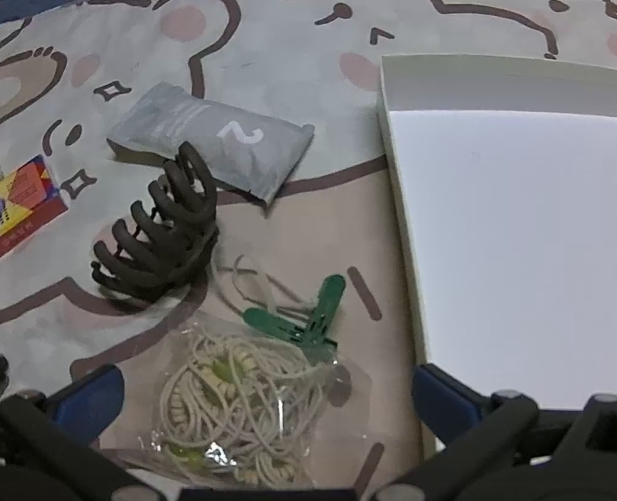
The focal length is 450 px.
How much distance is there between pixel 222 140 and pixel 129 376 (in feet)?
0.530

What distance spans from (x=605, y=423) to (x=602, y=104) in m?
0.342

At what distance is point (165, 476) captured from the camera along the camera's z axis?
8.10 inches

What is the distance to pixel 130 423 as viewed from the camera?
22.1 centimetres

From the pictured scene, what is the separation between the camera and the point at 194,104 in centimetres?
31.6

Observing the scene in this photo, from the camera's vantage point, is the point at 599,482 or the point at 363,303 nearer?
the point at 599,482

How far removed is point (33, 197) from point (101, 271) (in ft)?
0.338

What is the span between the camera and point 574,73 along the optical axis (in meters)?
0.290

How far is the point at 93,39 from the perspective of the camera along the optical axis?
1.260 feet

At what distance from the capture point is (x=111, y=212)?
0.294 metres

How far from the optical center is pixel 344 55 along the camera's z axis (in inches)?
14.06

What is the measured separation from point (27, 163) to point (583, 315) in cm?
41.7

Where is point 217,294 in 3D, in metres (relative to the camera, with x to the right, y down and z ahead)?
(-0.053, 0.026, 0.261)

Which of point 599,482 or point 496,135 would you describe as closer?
point 599,482

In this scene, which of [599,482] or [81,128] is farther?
[81,128]

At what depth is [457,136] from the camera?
1.021 ft

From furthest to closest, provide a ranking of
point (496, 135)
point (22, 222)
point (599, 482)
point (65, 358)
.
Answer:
point (496, 135) → point (22, 222) → point (65, 358) → point (599, 482)

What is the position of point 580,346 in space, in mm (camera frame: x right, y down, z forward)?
(164, 57, 232)

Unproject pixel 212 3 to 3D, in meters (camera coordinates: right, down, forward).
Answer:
(-0.087, -0.235, 0.377)

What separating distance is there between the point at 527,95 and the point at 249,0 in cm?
26.1

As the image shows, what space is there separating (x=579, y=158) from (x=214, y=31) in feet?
1.068

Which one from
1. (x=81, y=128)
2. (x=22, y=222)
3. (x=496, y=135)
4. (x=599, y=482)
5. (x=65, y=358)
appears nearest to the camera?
(x=599, y=482)

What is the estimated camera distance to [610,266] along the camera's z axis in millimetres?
256
